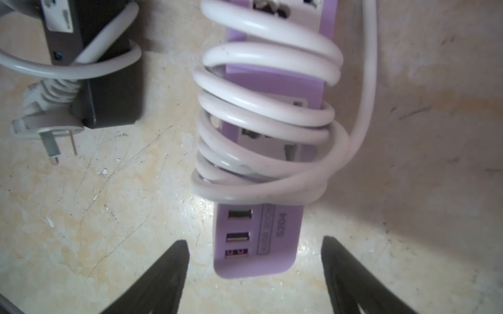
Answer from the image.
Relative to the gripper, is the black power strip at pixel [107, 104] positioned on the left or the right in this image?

left

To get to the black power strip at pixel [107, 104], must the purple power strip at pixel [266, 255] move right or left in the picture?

left

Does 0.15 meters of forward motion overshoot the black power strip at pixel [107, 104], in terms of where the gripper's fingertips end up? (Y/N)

Y

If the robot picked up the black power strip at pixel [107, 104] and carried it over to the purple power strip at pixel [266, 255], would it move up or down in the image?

down

